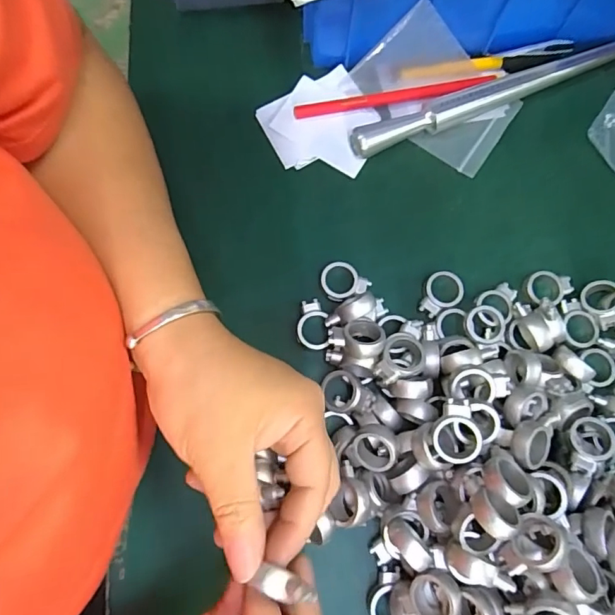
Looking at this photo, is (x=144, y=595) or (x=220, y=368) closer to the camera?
(x=220, y=368)

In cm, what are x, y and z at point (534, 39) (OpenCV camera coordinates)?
(17.1, -20.2, 34.6)

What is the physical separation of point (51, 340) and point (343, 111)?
10.33 inches

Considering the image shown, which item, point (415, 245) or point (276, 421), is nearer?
point (276, 421)

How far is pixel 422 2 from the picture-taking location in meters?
0.30

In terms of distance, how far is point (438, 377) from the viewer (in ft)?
0.96

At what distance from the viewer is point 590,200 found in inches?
13.56

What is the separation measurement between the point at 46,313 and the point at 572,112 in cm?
37.9

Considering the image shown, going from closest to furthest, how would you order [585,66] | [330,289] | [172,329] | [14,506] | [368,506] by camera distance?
[14,506], [172,329], [368,506], [330,289], [585,66]

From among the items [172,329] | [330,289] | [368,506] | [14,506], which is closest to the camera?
[14,506]

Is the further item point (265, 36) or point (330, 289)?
point (265, 36)

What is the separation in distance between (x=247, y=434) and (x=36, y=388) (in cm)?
8.3

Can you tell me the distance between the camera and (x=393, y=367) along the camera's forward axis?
27.5cm

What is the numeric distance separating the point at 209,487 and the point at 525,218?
288 mm

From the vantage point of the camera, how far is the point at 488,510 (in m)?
0.23

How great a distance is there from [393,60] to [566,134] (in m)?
0.14

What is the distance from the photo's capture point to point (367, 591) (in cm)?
27.6

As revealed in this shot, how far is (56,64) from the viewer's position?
19.8cm

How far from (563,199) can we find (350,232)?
0.17 m

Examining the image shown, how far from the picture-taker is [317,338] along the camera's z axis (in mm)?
304

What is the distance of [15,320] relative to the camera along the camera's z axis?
16.2cm

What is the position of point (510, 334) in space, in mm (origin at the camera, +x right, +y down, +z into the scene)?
(136, 18, 309)

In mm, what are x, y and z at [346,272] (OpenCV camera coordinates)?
(26, -24, 315)
